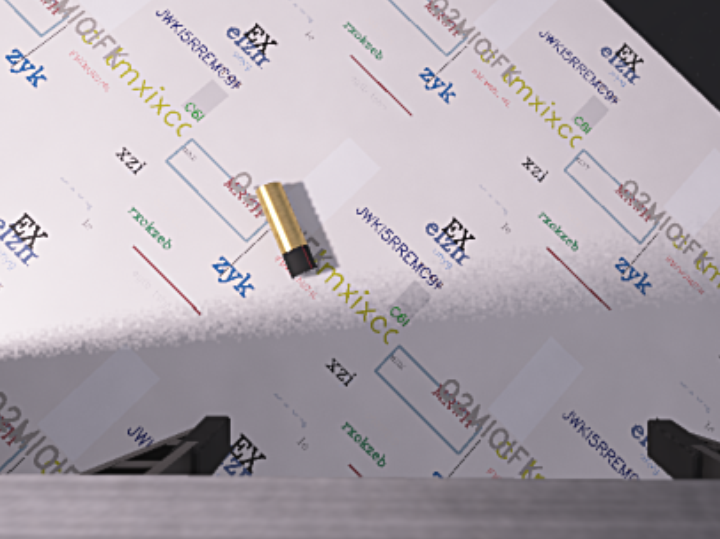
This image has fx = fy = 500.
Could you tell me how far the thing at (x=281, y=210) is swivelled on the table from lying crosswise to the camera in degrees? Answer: roughly 66 deg
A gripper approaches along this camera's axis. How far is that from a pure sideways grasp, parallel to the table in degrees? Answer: roughly 84 deg
